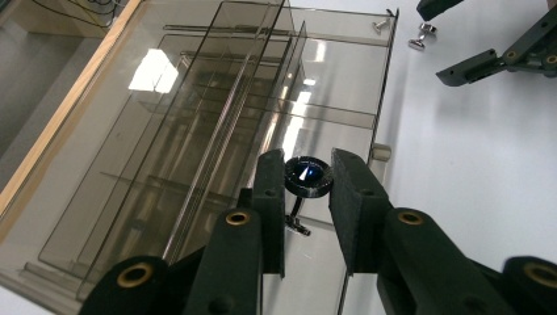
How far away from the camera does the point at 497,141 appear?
9.16 inches

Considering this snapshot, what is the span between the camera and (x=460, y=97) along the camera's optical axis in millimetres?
255

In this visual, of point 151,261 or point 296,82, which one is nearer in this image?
point 151,261

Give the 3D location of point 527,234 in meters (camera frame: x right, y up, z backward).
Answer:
(0.178, -0.055, -0.203)

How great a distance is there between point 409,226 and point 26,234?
0.38 m

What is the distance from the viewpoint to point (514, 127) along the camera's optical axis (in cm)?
23.4

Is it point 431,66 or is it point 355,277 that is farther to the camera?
point 431,66

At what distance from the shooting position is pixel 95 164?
23.2 cm

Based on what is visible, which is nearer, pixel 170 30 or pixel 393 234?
pixel 393 234

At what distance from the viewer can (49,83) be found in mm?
1357

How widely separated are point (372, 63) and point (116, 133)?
25.1 cm

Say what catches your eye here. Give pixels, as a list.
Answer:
- clear divided box (197, 131)
- cufflink (309, 177)

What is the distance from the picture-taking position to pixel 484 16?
28.3 centimetres

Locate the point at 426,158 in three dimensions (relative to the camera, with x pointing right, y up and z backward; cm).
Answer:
(12.4, 0.0, -24.0)

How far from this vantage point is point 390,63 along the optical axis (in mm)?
284

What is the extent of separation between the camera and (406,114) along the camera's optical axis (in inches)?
10.19

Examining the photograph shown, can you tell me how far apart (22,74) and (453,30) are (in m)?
1.88

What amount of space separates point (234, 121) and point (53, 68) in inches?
66.39
